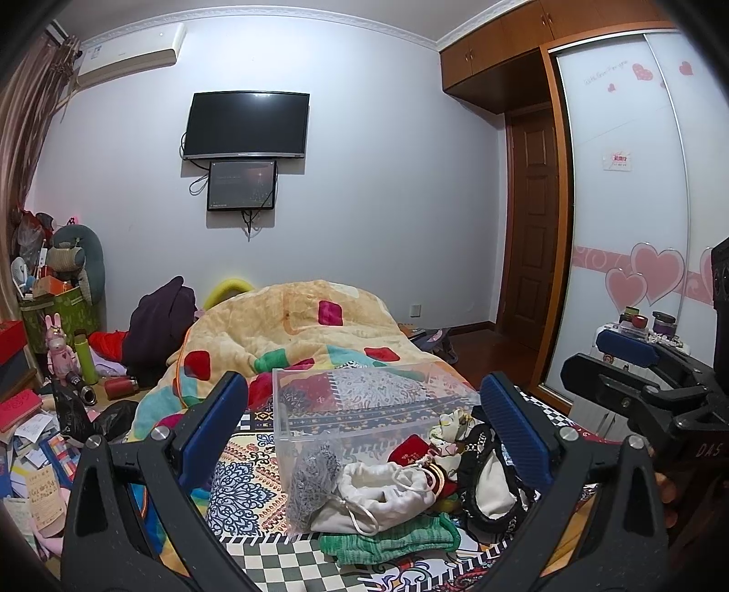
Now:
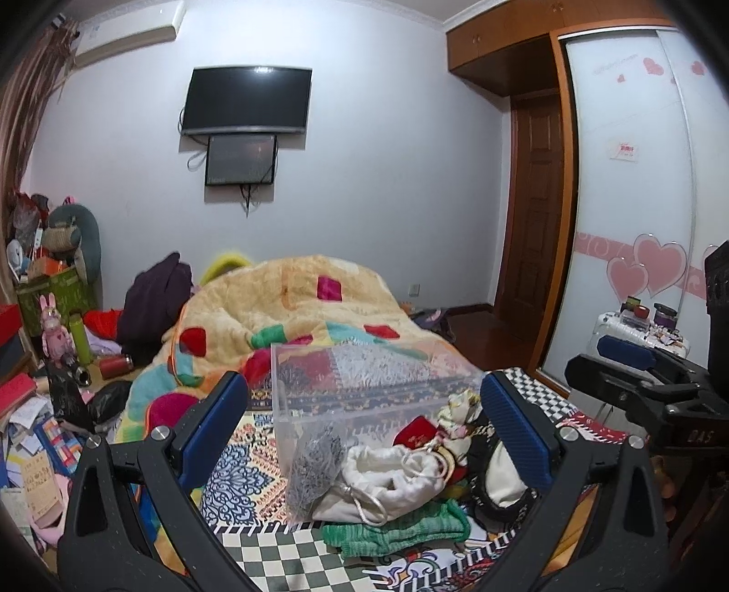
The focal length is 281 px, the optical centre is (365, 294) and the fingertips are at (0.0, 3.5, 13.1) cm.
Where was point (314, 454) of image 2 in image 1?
[310, 469]
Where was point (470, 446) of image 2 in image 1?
[460, 462]
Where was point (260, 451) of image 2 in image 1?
[263, 469]
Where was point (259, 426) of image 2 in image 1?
[262, 446]
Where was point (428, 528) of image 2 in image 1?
[419, 538]
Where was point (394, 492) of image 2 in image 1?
[385, 504]
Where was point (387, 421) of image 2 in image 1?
[385, 440]
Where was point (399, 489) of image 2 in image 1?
[389, 502]
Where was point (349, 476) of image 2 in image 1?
[344, 490]
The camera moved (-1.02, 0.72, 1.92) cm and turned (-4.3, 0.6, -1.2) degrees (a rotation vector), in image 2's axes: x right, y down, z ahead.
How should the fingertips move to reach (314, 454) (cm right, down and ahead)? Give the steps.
Same point in image 1: (310, 469)
Lens distortion: too large to triangulate
Depth ≈ 18.0 cm
Right of the camera ≈ -3.8 cm
Down from the camera ≈ 11.8 cm
Offset = (right, down, depth) − fingertips = (-3.8, 11.8, 18.0) − (0.0, 3.5, 13.1) = (-3.8, 8.3, 4.9) cm
Between the fingers? no
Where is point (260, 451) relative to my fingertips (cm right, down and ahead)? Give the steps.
Same point in image 1: (263, 469)
Lens distortion: too large to triangulate
Depth ≈ 25.5 cm
Right of the camera ≈ -11.4 cm
Down from the camera ≈ 17.2 cm
Offset = (right, down, depth) − fingertips = (-11.4, 17.2, 25.5) − (0.0, 3.5, 13.1) = (-11.4, 13.7, 12.4) cm
Between the fingers? no
